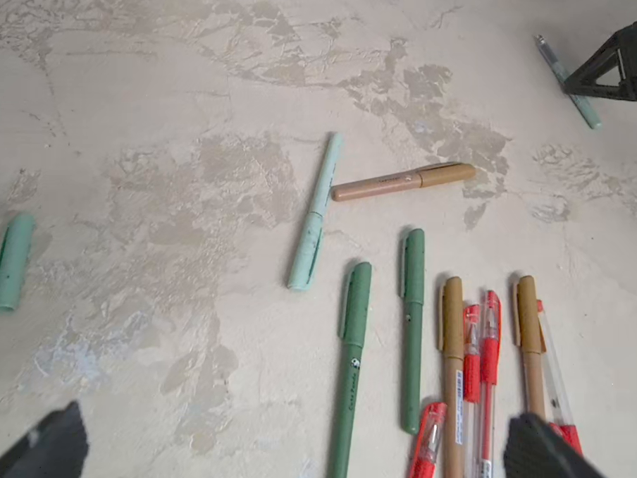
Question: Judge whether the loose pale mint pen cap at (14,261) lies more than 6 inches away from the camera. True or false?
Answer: True.

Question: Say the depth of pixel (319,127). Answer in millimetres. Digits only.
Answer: 409

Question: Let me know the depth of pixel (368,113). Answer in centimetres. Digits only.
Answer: 43.1

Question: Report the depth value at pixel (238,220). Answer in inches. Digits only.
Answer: 14.0

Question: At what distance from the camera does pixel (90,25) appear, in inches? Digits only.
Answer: 14.9

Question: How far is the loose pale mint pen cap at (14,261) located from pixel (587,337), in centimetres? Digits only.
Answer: 42.6

